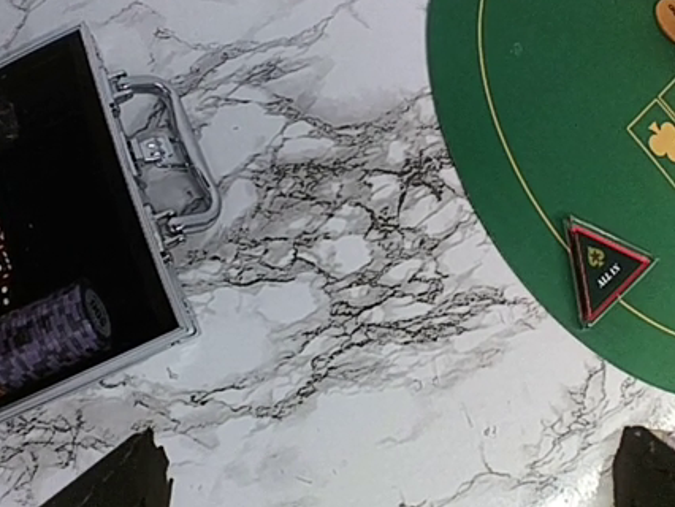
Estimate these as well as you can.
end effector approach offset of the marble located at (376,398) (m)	0.142
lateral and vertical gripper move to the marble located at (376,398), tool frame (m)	0.005 to the left and 0.131 down
